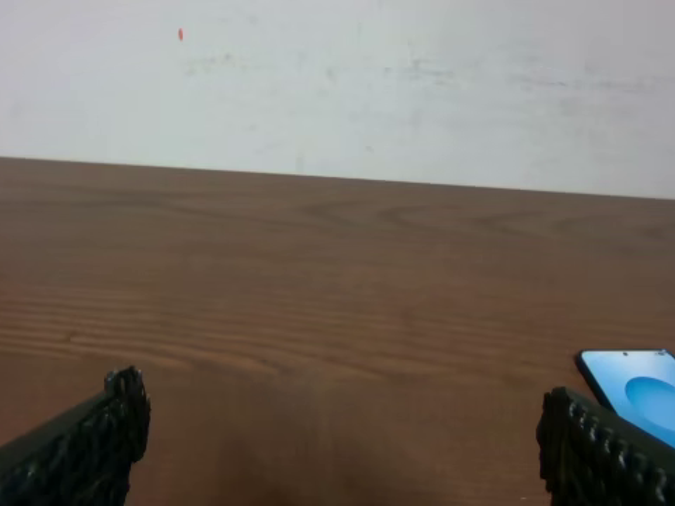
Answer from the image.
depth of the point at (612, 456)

0.07 meters.

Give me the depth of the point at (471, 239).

0.50 meters.

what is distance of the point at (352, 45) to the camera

0.52 meters.

